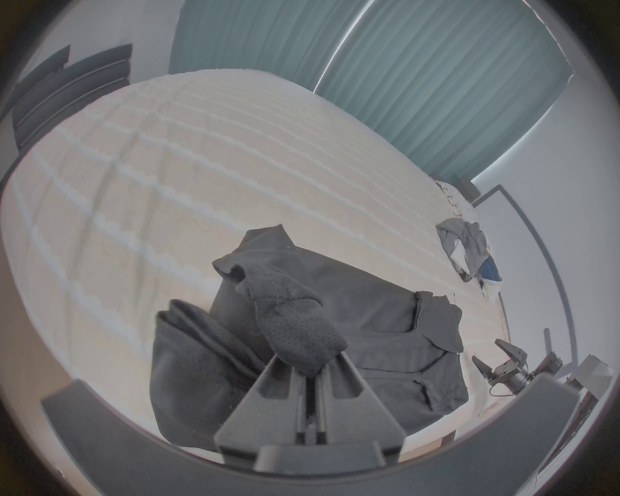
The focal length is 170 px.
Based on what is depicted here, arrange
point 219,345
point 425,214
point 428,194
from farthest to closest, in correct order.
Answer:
point 428,194 > point 425,214 > point 219,345

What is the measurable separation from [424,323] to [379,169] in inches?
19.15

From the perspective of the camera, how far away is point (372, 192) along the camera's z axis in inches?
15.27

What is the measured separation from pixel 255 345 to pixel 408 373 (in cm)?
21.7

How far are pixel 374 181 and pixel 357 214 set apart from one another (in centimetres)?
19.6

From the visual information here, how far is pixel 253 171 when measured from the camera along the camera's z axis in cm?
24.0

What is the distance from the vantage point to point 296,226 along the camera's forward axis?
0.745 feet

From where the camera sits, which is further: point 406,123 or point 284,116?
point 406,123

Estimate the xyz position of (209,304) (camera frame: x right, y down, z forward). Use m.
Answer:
(-0.090, 0.051, 0.136)

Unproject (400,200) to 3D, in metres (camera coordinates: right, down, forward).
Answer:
(0.280, -0.146, 0.463)

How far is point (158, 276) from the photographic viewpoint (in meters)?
0.123

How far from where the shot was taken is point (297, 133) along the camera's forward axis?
377mm

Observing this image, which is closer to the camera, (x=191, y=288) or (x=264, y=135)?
(x=191, y=288)

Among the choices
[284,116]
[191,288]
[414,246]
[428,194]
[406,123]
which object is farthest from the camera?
[406,123]

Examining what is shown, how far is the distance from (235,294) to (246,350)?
0.048 meters

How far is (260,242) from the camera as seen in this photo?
17.7cm

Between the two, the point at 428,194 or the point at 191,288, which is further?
the point at 428,194

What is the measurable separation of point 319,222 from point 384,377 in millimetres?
229

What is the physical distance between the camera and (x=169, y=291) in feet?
0.404

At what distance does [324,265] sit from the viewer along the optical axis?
19.8 centimetres

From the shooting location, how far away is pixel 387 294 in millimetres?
225

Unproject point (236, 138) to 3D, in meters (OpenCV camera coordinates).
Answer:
(-0.133, -0.204, 0.262)

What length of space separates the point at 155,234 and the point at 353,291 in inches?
9.18
